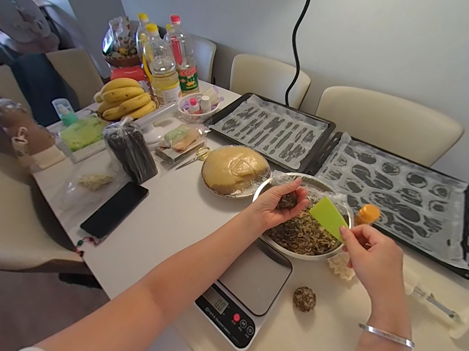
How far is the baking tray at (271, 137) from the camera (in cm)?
74.6
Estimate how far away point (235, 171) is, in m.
0.556
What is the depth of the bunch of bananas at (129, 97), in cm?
68.8
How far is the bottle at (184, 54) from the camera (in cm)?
80.6
